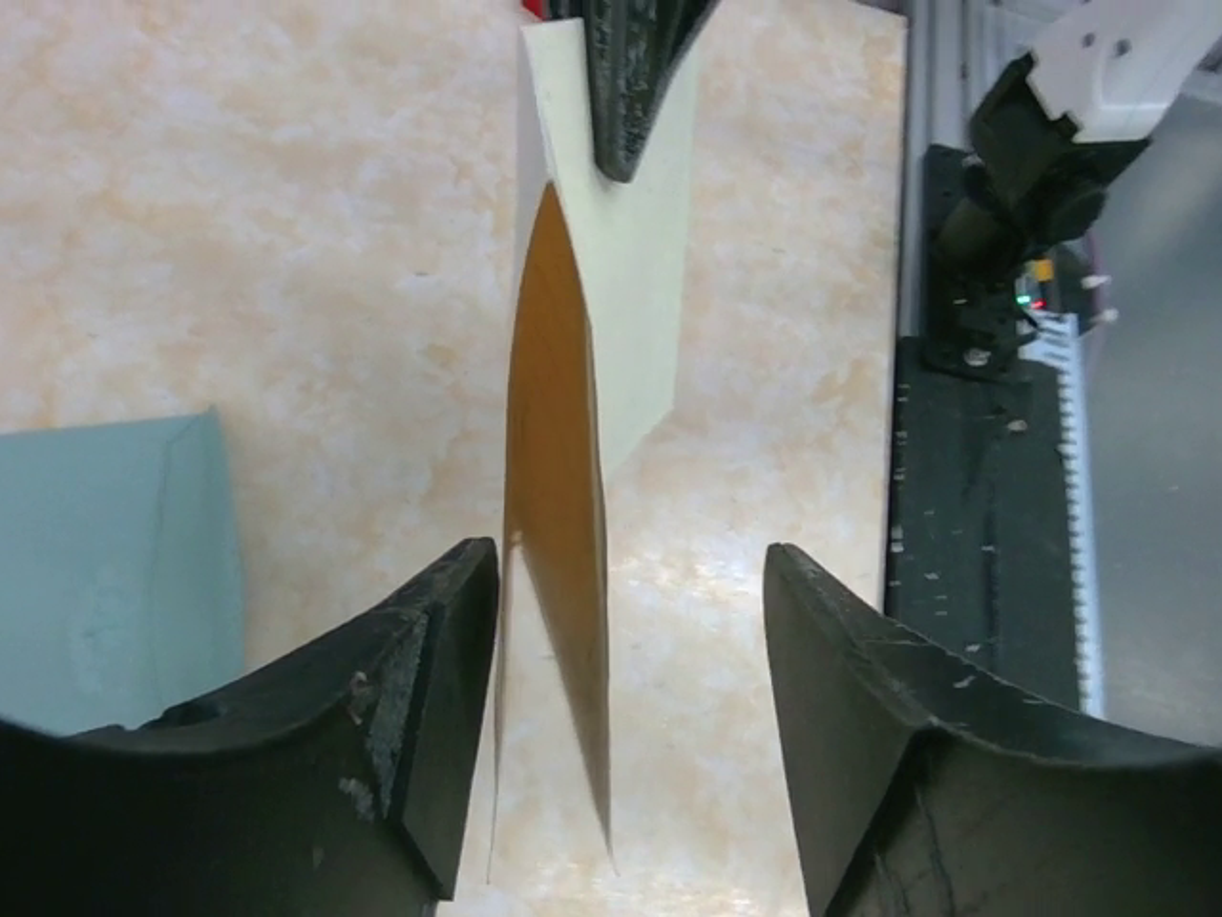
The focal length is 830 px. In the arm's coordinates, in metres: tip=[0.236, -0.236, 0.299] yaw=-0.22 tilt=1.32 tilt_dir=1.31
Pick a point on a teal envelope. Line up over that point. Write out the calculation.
Teal envelope: at (86, 553)
Spot straight below the gripper: (540, 750)
Offset right in the image ≈ -0.225 m
Offset up in the image ≈ 0.086 m
Image right, in the arm's axes = (cos(yaw), sin(yaw)) = (cos(-0.22), sin(-0.22)) = (0.976, -0.218)
Image up, in the arm's axes = (-sin(yaw), cos(yaw)) = (0.218, 0.976)
Move = offset right × image right + offset up × image up = -0.225 × (0.976, -0.218) + 0.086 × (0.218, 0.976) = (-0.201, 0.133) m
Target = tip + move = (0.236, -0.236) + (-0.201, 0.133) = (0.035, -0.103) m
Length of the move = √((-0.201)² + 0.133²) = 0.241 m
Lined up before moving (within 0.02 m)? 0.241 ≥ 0.02, so no
